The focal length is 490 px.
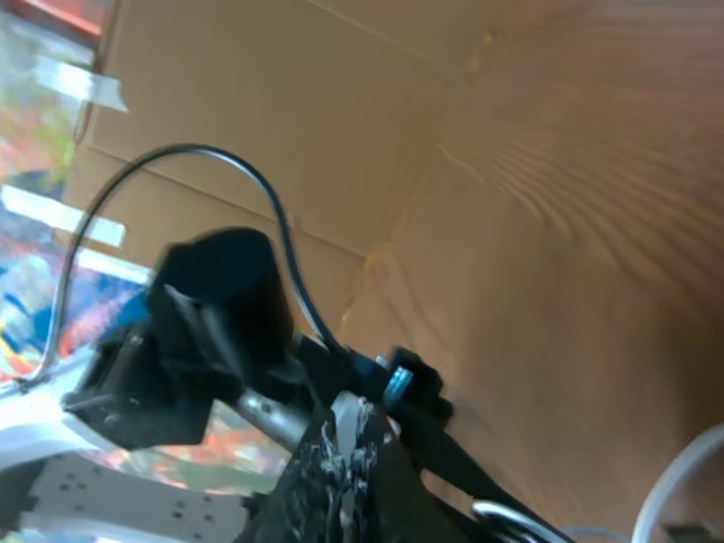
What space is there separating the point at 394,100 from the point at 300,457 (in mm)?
871

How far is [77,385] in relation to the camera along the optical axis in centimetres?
29.7

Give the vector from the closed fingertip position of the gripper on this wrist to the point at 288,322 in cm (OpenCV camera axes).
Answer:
(-3.4, -0.7, 17.0)

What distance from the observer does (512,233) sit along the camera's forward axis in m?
0.548

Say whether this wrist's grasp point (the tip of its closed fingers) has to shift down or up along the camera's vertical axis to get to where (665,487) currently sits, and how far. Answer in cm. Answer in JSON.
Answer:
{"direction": "down", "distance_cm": 9.0}

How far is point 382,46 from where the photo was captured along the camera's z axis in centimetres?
83.7

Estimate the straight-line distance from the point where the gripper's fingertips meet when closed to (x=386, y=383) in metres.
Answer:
0.155

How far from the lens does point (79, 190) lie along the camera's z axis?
880 mm

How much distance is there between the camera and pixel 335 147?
89.6 cm

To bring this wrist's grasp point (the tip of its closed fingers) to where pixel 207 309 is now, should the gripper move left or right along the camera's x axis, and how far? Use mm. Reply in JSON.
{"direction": "left", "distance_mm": 69}

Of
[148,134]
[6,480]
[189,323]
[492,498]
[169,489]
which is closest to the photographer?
[492,498]

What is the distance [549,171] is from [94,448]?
48.3cm

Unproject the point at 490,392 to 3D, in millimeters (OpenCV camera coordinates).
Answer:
(123, 116, 476)

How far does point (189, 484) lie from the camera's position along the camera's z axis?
3.948 feet

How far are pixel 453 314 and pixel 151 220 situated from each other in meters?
0.621

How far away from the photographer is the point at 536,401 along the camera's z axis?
0.415 metres

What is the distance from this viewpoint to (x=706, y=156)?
0.350 metres

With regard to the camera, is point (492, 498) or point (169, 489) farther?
point (169, 489)

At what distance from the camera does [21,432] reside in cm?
31.6

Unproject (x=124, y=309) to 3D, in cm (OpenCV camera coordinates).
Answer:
(-48.9, 7.9, 97.9)

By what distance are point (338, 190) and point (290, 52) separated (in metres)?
0.256

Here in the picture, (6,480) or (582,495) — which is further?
(6,480)

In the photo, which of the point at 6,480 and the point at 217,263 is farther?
the point at 6,480

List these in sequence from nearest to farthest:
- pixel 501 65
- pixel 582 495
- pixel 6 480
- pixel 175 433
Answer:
pixel 175 433 < pixel 582 495 < pixel 6 480 < pixel 501 65

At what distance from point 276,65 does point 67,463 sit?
2.215 ft

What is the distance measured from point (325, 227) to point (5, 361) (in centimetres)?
73.3

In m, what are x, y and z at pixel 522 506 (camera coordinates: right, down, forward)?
(0.072, 0.106, 0.225)
